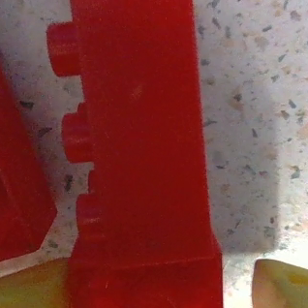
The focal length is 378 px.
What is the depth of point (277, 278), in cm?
7.8
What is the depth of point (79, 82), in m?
0.090
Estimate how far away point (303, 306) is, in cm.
6.6
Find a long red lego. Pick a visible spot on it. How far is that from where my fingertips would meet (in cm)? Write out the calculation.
Where the fingertips would meet: pixel (165, 279), depth ≈ 9.3 cm
Long red lego: pixel (132, 103), depth ≈ 6.3 cm
Forward = object depth − fingertip depth = 6.3 − 9.3 = -3.0 cm
Right of the fingertips ≈ -0.6 cm
Down from the fingertips ≈ -4.0 cm
Distance = √(forward² + right² + down²) = √((-3.0)² + (-0.6)² + (-4.0)²) = 5.0 cm
